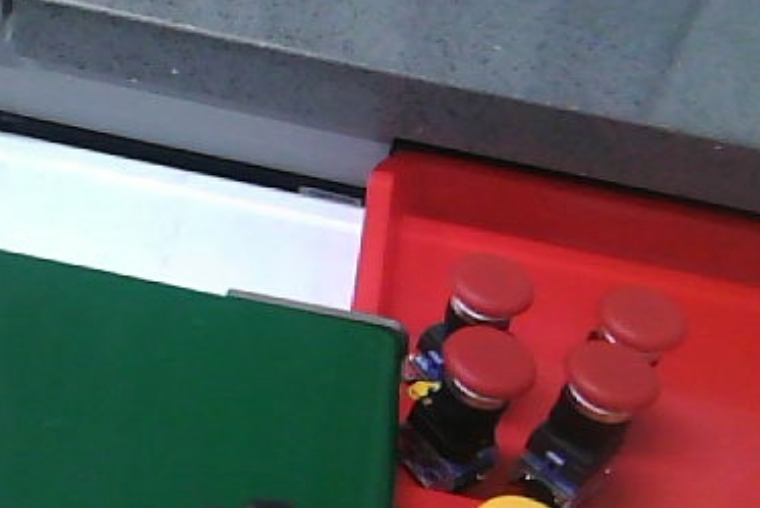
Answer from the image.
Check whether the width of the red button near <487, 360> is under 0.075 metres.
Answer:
yep
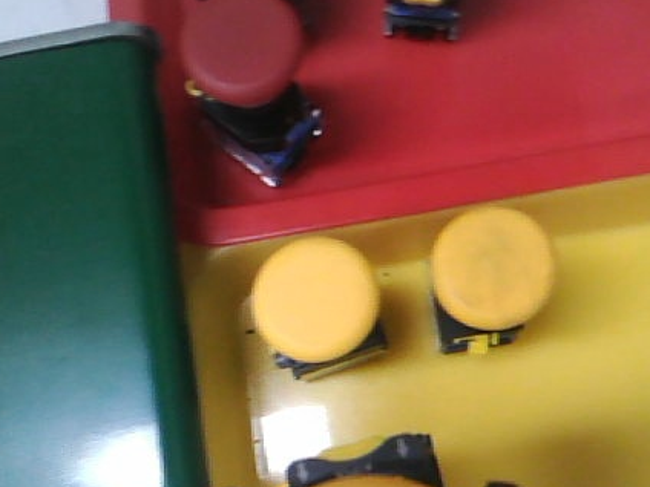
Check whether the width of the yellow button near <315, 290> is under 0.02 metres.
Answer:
nope
